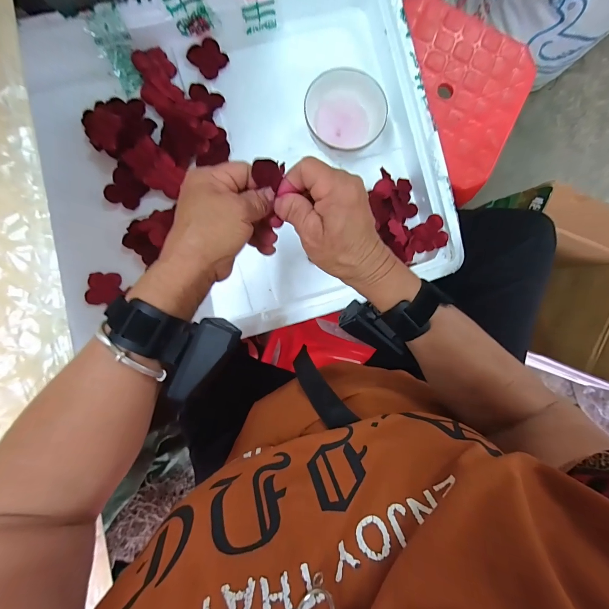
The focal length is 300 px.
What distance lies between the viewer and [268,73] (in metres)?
0.455

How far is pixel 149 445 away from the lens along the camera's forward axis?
69.4 centimetres

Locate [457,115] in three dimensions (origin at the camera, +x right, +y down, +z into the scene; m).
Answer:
(0.258, -0.319, 0.511)

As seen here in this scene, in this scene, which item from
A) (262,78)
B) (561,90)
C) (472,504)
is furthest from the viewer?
(561,90)

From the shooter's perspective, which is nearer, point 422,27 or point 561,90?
point 422,27

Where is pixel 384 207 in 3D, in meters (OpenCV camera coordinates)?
(0.116, -0.140, 0.438)

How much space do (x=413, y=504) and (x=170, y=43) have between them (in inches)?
23.53

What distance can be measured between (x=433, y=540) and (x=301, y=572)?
6.8 centimetres

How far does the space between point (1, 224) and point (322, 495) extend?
322 millimetres

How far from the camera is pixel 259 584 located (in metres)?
0.145

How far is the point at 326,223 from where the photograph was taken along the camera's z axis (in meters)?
0.231

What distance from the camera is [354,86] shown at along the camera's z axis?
0.419m

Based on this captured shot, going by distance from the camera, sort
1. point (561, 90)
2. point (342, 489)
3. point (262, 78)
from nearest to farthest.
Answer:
1. point (342, 489)
2. point (262, 78)
3. point (561, 90)

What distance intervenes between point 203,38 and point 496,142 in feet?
1.611

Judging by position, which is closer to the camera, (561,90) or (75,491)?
(75,491)

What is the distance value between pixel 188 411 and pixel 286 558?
1.161 feet

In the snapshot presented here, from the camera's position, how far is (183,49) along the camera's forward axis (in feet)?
1.419

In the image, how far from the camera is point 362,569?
14.0cm

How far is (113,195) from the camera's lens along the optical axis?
1.412ft

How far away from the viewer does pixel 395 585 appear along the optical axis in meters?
0.120

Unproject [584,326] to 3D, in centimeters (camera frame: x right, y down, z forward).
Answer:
(62.1, 4.8, 67.1)

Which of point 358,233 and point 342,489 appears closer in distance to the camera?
point 342,489

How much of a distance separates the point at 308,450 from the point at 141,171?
422mm
